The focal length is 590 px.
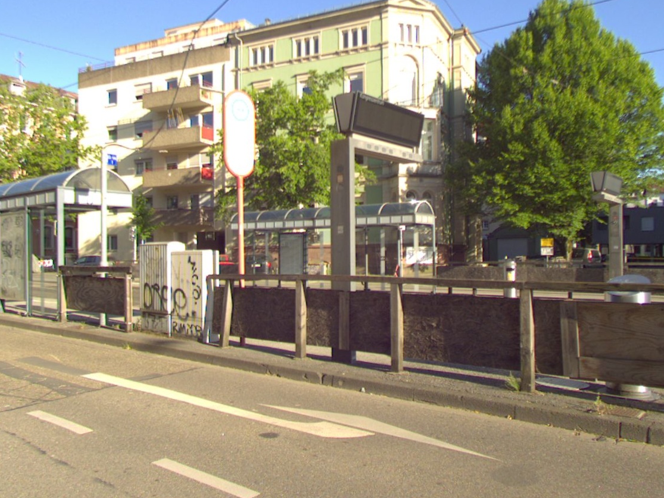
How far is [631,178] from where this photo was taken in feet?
95.0

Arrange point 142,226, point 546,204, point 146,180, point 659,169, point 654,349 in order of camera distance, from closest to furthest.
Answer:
point 654,349 → point 546,204 → point 659,169 → point 142,226 → point 146,180

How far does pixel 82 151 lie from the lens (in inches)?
1721

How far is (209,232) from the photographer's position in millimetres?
41135

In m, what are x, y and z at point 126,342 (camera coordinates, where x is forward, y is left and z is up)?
(8.84, 3.11, -1.37)

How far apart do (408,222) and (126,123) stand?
3261 cm

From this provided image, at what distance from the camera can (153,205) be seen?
4331 centimetres

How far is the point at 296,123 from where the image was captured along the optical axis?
30.9 m

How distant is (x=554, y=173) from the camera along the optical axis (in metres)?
29.6

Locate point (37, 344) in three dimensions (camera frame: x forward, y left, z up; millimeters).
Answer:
(9482, 4820, -1508)

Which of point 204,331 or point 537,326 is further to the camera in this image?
point 204,331

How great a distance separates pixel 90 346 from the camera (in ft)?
30.0

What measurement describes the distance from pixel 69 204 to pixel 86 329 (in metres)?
2.64

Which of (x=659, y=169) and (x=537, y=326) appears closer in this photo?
(x=537, y=326)

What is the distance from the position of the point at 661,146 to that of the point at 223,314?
30.7 m

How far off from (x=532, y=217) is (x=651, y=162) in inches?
285

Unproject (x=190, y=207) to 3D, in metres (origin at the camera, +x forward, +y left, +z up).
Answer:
(42.41, 10.20, 2.89)

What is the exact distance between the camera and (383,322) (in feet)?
21.9

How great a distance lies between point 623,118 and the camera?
33.1 metres

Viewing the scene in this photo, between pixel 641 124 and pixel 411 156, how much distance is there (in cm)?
2720

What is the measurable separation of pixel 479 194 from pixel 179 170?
2200 centimetres

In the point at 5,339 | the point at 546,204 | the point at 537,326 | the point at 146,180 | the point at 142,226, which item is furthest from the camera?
the point at 146,180

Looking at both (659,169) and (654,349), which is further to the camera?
(659,169)
